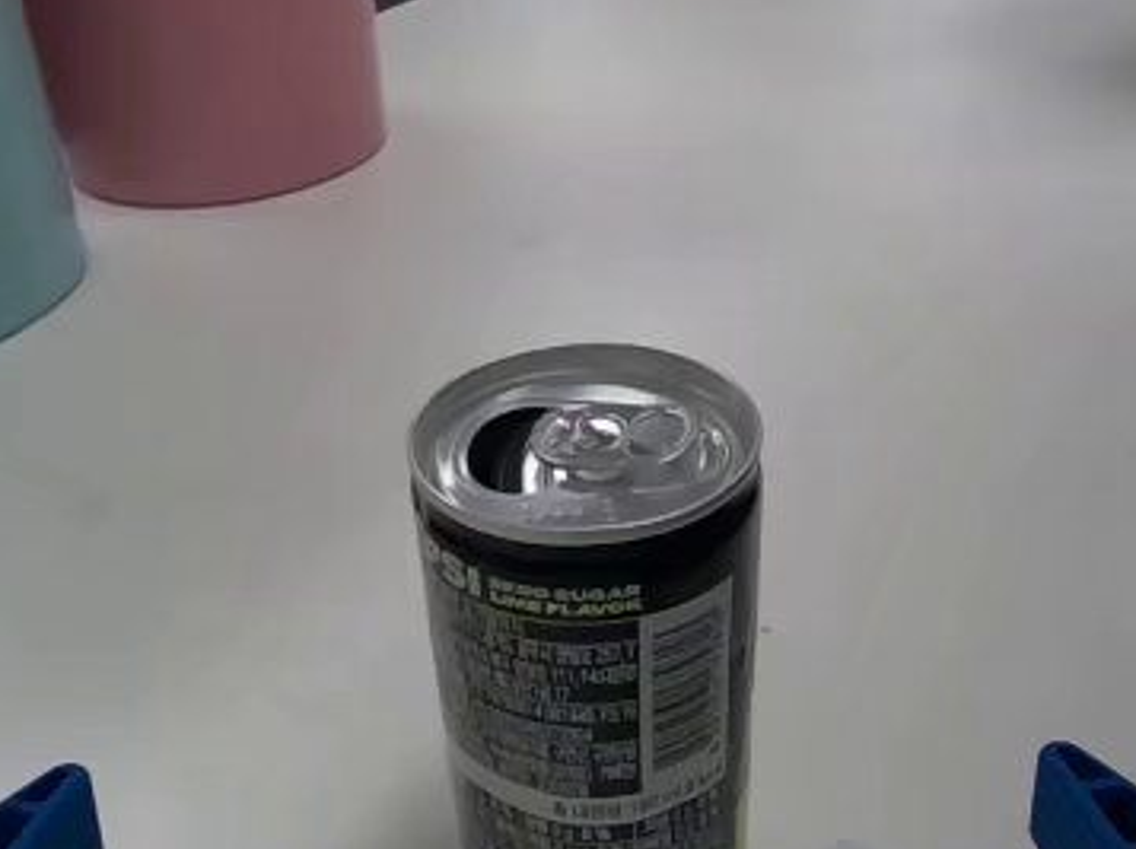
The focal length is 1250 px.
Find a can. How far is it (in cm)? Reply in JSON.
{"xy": [590, 570], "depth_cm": 16.7}
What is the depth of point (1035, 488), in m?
0.343
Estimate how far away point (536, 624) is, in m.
0.173
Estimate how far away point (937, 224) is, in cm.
49.3
